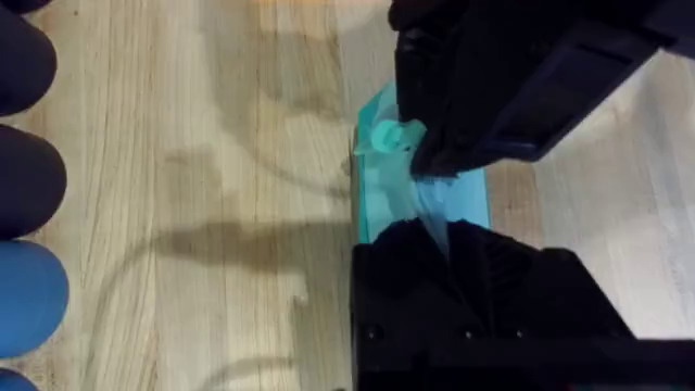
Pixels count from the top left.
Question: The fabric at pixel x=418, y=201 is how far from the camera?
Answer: About 20 centimeters.

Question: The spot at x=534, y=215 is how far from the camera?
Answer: About 29 centimeters.

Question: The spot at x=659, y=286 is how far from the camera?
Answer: About 29 centimeters.

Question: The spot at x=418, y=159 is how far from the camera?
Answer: About 20 centimeters.

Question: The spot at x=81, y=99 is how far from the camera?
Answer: About 28 centimeters.

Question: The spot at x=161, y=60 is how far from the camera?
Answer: About 29 centimeters.

